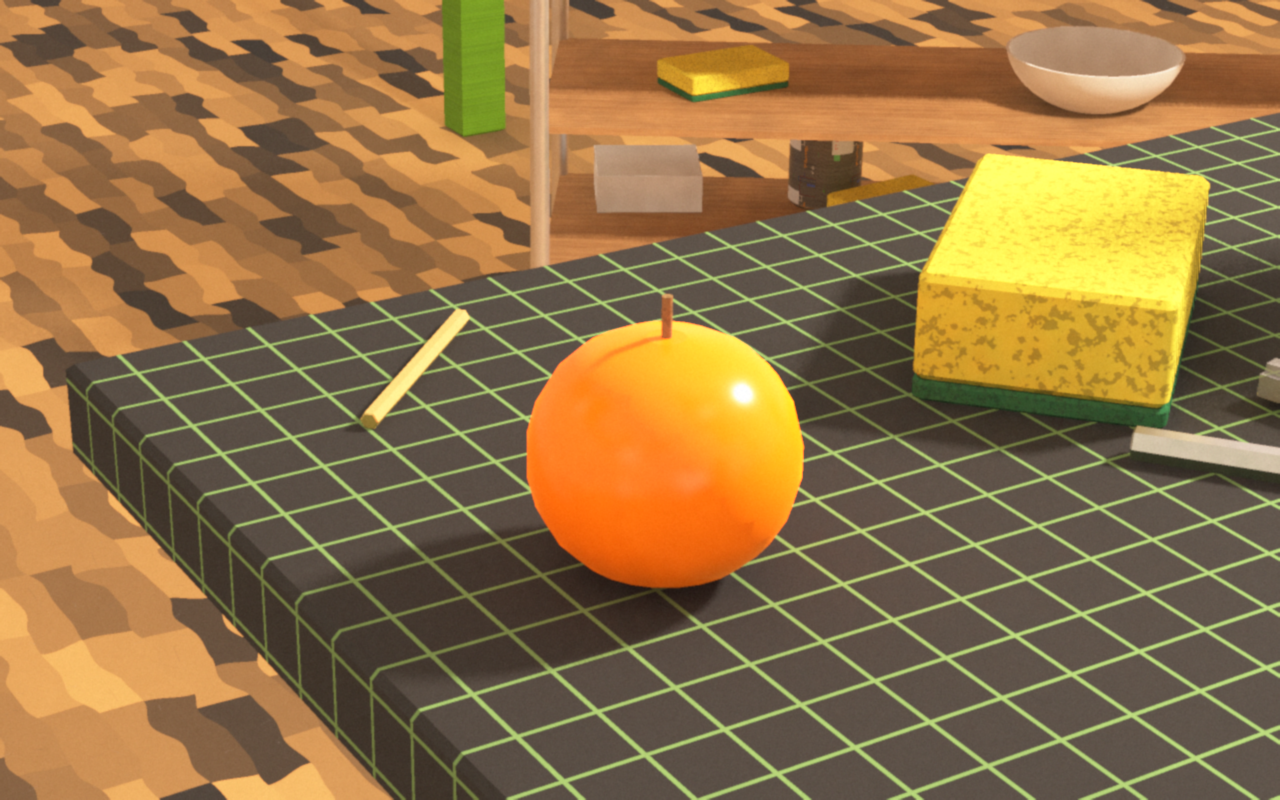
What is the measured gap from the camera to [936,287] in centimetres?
67.7

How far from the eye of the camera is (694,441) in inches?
22.03

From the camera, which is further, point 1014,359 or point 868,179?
point 868,179

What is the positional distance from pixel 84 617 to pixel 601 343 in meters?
1.87

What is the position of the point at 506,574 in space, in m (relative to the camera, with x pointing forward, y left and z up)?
(0.599, 0.032, -0.042)

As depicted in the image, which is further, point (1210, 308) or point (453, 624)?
point (1210, 308)

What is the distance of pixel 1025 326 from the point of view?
2.214 ft

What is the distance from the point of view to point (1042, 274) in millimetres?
679

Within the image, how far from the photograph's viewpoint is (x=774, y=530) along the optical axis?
0.58m

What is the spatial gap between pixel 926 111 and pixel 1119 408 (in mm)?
1717

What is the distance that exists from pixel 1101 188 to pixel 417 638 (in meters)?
0.28

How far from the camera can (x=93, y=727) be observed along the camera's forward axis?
2.19 meters

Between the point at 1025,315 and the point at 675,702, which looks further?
the point at 1025,315

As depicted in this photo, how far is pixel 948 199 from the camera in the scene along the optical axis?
840mm

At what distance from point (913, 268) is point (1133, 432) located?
141 mm

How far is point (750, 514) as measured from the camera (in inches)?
22.38

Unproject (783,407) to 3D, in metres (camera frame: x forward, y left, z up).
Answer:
(0.578, -0.033, -0.002)

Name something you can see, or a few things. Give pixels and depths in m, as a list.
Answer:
- sponge (1062, 291): 0.669 m
